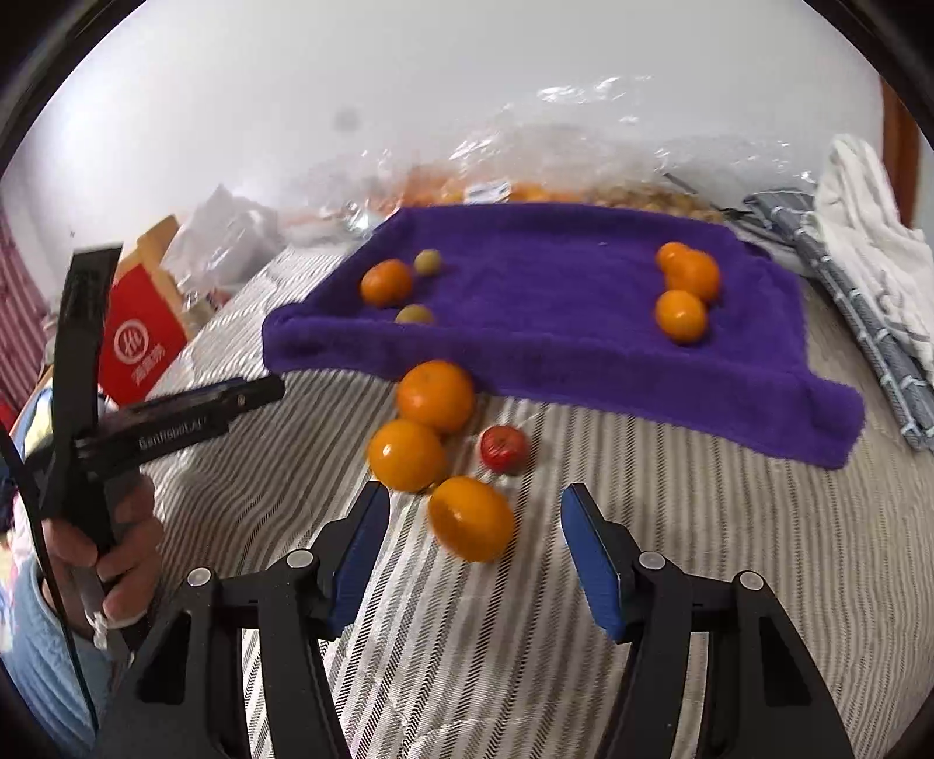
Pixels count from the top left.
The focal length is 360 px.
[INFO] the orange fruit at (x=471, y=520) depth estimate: 5 inches
